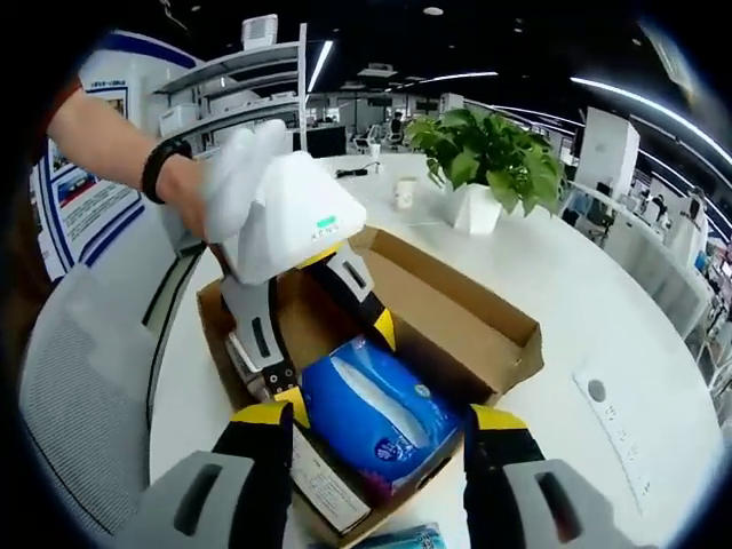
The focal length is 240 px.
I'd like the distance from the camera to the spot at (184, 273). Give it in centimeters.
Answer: 165
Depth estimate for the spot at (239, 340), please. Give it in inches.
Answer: 5
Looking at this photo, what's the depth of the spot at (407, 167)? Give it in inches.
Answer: 43
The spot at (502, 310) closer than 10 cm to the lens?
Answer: no
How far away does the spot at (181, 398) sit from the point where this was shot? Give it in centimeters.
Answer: 21
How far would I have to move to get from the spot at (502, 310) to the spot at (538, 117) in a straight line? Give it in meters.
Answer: 6.52
